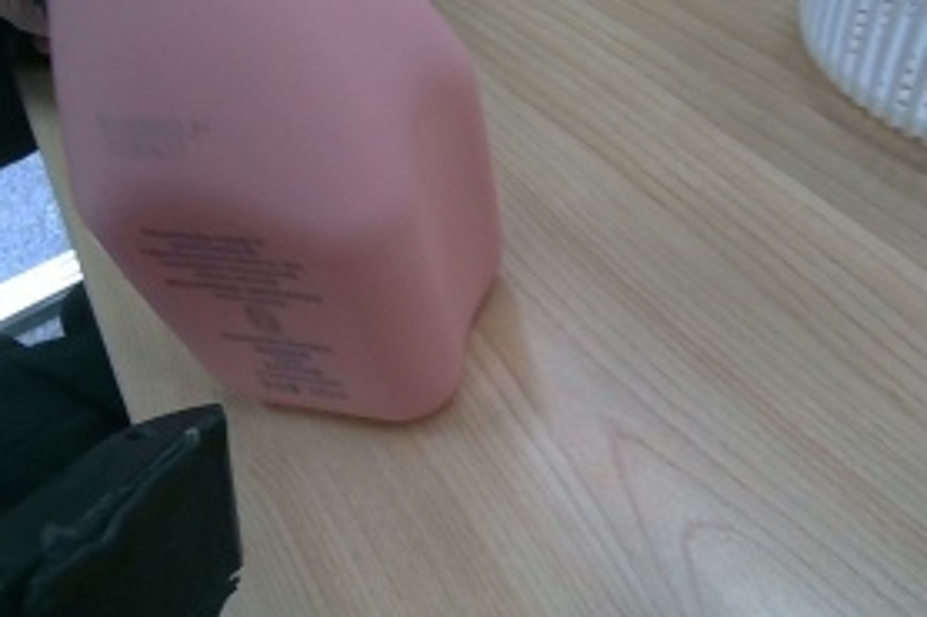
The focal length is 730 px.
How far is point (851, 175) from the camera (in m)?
0.21
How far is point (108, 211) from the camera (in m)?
0.13
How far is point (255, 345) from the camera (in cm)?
15.7
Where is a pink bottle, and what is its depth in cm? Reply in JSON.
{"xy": [275, 188], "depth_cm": 11.8}
